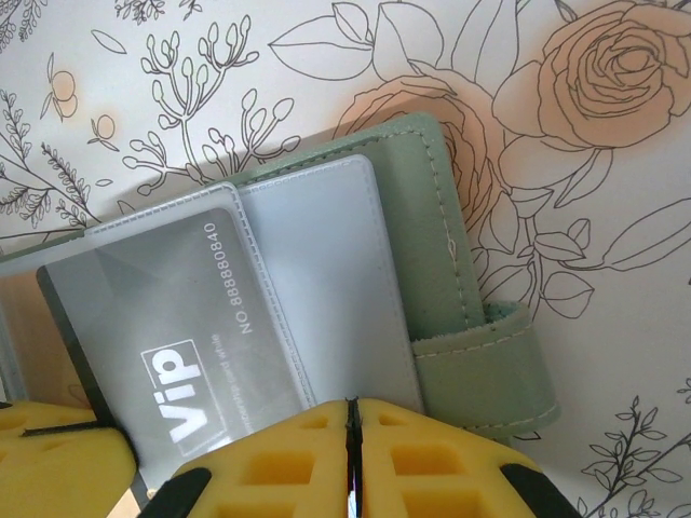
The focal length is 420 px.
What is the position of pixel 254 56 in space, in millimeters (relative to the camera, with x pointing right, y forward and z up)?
(-23, 102, 49)

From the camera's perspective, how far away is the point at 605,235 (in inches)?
3.17

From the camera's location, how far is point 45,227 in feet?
0.440

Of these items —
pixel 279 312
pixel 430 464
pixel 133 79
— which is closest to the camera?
pixel 430 464

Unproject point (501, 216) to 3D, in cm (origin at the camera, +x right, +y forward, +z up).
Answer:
(3.2, 8.7, 0.9)

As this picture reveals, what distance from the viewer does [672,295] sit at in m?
0.078

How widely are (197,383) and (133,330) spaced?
21 millimetres

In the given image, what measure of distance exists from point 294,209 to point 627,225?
6.5 cm

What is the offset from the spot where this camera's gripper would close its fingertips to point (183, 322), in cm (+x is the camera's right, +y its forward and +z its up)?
(-4.0, 0.6, 2.1)

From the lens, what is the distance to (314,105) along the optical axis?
0.321 ft

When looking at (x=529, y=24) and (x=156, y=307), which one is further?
(x=156, y=307)

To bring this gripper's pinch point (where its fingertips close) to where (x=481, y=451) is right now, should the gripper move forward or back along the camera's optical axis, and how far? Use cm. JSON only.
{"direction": "back", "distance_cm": 2.7}

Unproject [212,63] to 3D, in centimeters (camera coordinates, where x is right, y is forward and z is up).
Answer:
(-3.5, 10.6, 4.9)

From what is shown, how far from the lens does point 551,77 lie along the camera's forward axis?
0.264 ft

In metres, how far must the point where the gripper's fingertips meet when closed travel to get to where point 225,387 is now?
0.032

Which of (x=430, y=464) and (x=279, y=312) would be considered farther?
(x=279, y=312)

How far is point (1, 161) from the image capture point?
13.8 centimetres

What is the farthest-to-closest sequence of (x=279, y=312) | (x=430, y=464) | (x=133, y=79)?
1. (x=133, y=79)
2. (x=279, y=312)
3. (x=430, y=464)

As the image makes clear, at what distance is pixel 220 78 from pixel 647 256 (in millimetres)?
103

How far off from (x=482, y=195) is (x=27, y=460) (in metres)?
0.114

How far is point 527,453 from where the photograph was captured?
0.298 feet

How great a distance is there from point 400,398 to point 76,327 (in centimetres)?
8.8

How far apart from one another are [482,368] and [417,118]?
0.051 m

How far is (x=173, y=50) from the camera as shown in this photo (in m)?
0.109

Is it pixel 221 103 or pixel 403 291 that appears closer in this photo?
pixel 403 291

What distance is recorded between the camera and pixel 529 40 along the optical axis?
81mm

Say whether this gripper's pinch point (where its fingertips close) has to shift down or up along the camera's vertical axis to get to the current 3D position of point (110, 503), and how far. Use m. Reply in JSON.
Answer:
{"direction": "down", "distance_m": 0.025}
